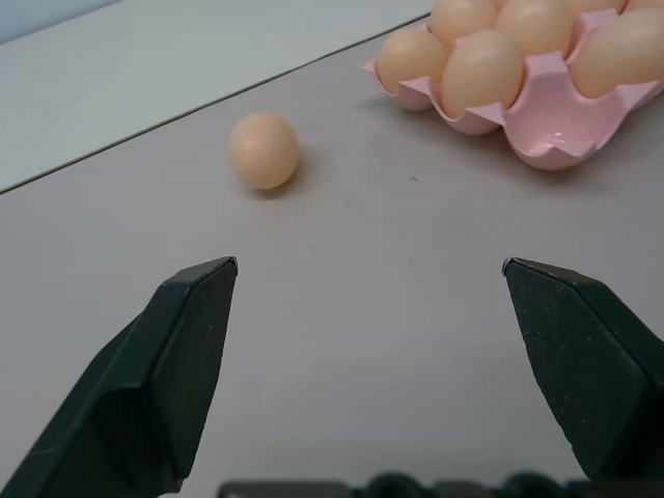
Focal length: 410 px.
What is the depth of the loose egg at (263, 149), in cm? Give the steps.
Actual span ≈ 4.0 cm
Edges: (251, 113), (276, 187)
Span in the image = √((276 − 251)² + (187 − 113)²) = 78 px
Depth = focal length × actual span / span in the image = 410 × 4.0 / 78 = 21.0 cm
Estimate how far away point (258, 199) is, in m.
0.224
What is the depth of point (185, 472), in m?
0.069
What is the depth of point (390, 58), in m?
0.220
